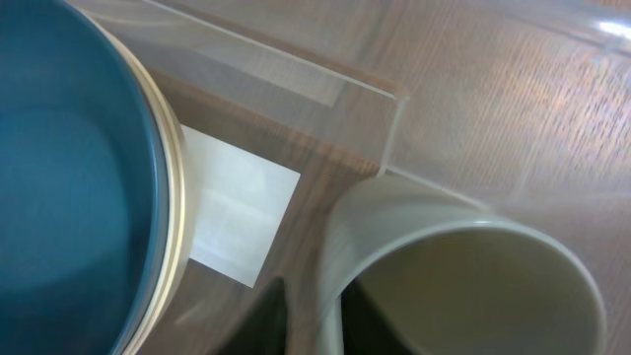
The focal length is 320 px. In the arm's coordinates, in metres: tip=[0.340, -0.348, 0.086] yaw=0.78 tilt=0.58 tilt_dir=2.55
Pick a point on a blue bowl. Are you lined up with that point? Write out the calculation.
Blue bowl: pixel (84, 190)
Where the gripper would land: (335, 255)
Error right in the picture ≈ -0.130 m
Error up in the picture ≈ 0.033 m
Picture right, in the arm's axes = (cos(yaw), sin(yaw)) = (cos(0.78), sin(0.78)) = (0.711, 0.703)
Picture up, in the arm's axes = (-sin(yaw), cos(yaw)) = (-0.703, 0.711)
Move = error right × picture right + error up × picture up = -0.130 × (0.711, 0.703) + 0.033 × (-0.703, 0.711) = (-0.116, -0.068) m
New position = tip + move = (0.340, -0.348) + (-0.116, -0.068) = (0.224, -0.416) m
Distance to move = √((-0.116)² + (-0.068)²) = 0.134 m
Lined up (within 0.02 m)? 0.134 ≥ 0.02, so no
